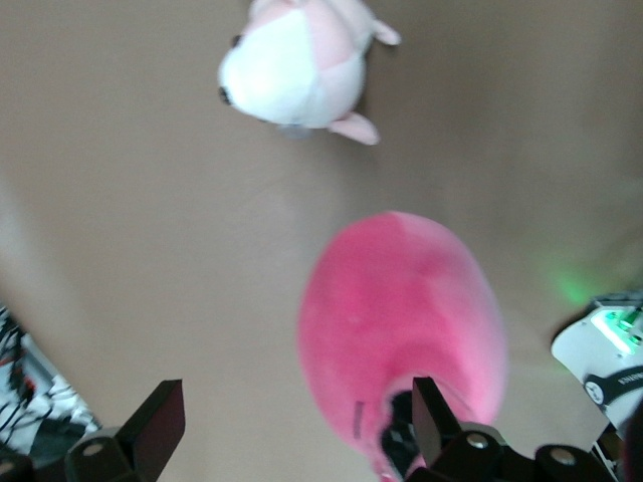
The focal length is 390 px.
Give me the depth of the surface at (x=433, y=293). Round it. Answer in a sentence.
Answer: The camera is separated from the surface at (x=433, y=293) by 21 cm.
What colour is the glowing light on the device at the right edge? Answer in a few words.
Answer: Bright green.
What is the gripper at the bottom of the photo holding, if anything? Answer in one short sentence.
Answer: The gripper isn't holding anything; its jaws are open.
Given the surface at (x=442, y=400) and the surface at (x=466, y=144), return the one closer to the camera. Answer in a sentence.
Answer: The nearer to the camera, of the surface at (x=442, y=400) and the surface at (x=466, y=144), is the surface at (x=442, y=400).
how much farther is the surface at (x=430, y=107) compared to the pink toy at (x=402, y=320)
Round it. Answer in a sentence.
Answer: The front-to-back separation from the pink toy at (x=402, y=320) back to the surface at (x=430, y=107) is 27 cm.
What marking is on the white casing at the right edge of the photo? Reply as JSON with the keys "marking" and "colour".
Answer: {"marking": "band with a round emblem", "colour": "dark band, white emblem"}
